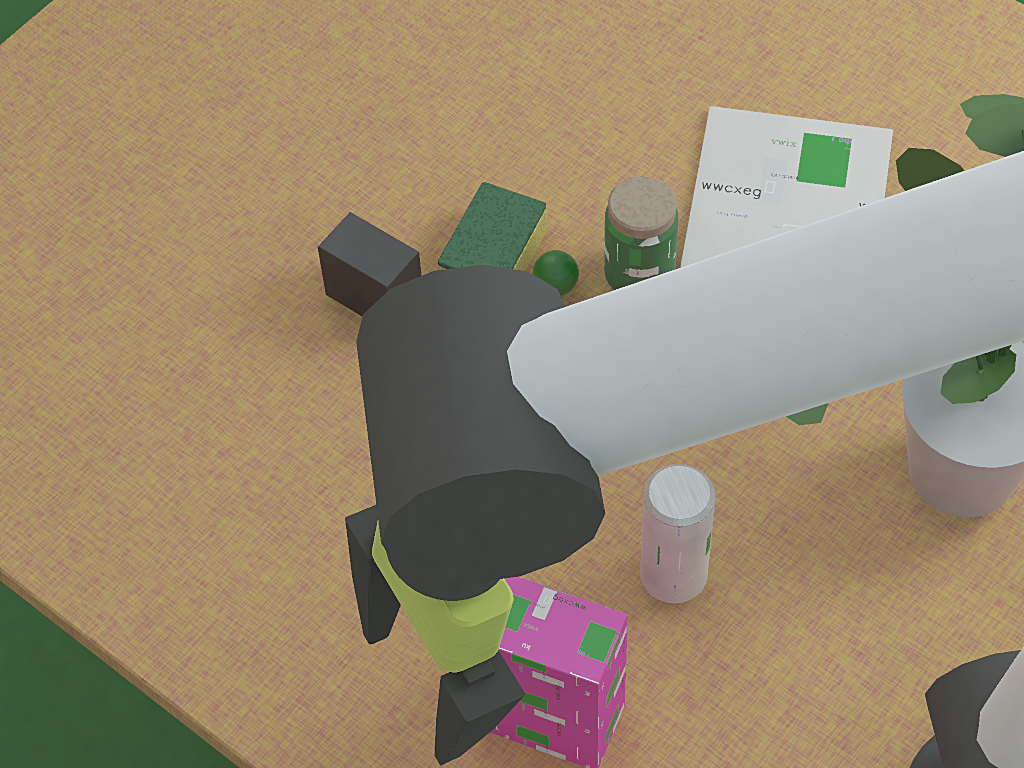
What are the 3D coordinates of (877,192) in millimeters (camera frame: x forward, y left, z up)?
(1943, -319, 167)

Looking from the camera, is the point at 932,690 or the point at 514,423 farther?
the point at 932,690

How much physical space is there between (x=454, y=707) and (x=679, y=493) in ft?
1.57

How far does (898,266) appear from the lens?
0.99 meters

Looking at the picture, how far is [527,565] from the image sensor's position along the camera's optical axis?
1.09 meters

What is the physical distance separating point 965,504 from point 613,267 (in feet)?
1.16

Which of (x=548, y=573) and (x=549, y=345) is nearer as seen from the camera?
(x=549, y=345)

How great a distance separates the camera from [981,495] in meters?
1.73

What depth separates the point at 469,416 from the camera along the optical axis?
1026 millimetres

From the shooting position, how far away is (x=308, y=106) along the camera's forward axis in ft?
6.64

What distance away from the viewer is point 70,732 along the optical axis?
2363 millimetres

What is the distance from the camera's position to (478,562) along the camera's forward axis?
108.0 centimetres

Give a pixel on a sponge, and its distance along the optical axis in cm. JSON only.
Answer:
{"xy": [496, 231], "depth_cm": 189.3}

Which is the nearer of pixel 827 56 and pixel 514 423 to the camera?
pixel 514 423

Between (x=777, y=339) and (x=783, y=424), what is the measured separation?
83.4 cm

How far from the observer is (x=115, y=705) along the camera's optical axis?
7.804 feet

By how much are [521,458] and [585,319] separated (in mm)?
75

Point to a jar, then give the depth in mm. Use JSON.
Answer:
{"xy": [640, 231], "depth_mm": 1816}

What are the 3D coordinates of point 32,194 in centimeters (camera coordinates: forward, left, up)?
(198.0, 42.7, 16.9)
